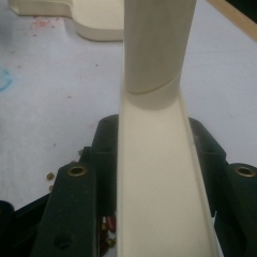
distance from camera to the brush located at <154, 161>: 81 mm
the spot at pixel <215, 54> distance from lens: 333 mm
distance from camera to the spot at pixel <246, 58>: 339 mm
